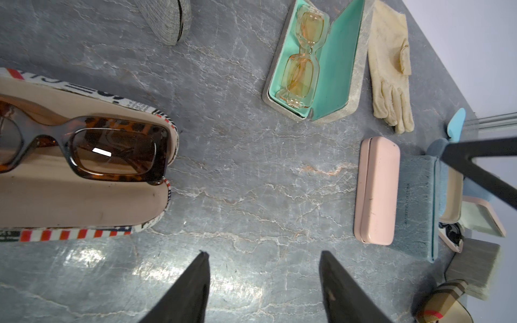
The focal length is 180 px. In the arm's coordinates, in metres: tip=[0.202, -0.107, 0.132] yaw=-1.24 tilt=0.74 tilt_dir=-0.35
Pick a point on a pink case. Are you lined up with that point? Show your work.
Pink case: at (379, 157)
Spot straight below the gripper: (206, 216)
Offset right in the image ≈ 0.262 m
Offset up in the image ≈ 0.068 m
Image right, in the arm's axes = (cos(yaw), sin(yaw)) = (cos(-1.24), sin(-1.24)) = (0.325, -0.946)
Image up, in the arm's axes = (-sin(yaw), cos(yaw)) = (0.946, 0.325)
Move = offset right · image right + offset up · image up = 0.262 · (0.325, -0.946) + 0.068 · (0.946, 0.325) = (0.149, -0.226) m
New position = tip + move = (0.202, -0.107) + (0.149, -0.226) = (0.351, -0.333) m
Distance to move = √(0.149² + (-0.226)²) = 0.271 m
Lined up (within 0.02 m)? 0.271 ≥ 0.02, so no
